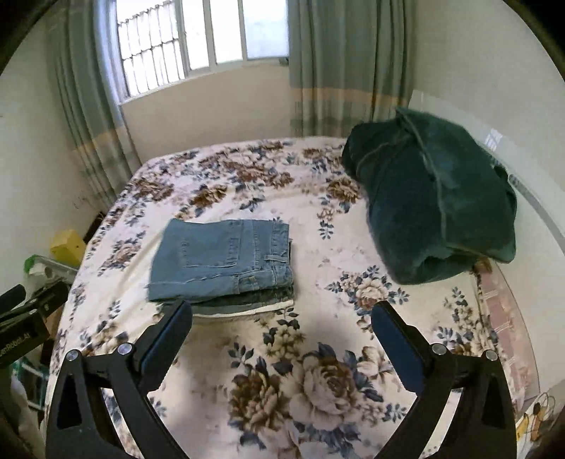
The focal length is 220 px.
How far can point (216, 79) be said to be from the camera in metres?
1.104

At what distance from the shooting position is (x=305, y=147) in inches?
44.42

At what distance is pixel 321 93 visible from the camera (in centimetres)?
115.0

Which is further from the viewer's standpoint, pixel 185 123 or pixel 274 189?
pixel 185 123

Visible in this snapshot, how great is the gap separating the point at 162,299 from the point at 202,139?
1.369m

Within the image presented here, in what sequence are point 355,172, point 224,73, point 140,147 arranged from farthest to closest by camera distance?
point 140,147 → point 224,73 → point 355,172

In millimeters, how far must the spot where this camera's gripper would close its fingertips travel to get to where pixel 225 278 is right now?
282

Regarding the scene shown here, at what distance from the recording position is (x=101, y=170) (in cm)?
129.0

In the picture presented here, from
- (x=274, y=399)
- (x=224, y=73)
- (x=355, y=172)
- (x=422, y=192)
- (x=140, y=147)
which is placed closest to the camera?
(x=274, y=399)

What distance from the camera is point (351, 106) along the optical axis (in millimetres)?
1239

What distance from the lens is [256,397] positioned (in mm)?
387

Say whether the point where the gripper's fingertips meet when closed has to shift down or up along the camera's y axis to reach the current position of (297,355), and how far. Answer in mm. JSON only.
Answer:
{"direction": "down", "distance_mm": 242}

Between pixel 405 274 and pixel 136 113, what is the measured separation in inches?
74.37

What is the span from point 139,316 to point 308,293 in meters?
0.499

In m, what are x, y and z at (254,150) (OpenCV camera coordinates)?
(-0.155, -0.479, 1.134)

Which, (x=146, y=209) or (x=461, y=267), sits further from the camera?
(x=146, y=209)

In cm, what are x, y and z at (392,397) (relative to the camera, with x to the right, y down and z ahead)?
(25.9, 37.6, 35.4)

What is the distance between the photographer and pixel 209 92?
1.162m

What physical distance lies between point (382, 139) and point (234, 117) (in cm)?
104.8

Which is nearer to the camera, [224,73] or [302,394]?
[302,394]

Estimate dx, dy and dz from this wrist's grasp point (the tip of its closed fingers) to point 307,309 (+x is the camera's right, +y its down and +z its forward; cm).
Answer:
(6.5, 15.2, 40.9)

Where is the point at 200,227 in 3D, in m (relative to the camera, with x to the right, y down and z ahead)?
(-0.198, -0.023, 0.500)

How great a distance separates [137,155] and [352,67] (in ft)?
5.667

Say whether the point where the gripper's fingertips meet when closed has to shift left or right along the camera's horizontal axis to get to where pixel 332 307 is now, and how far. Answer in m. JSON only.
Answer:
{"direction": "right", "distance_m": 0.131}

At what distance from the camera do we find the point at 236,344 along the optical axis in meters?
0.477

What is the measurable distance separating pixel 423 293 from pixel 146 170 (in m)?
1.535

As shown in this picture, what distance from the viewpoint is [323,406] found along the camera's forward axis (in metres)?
0.366
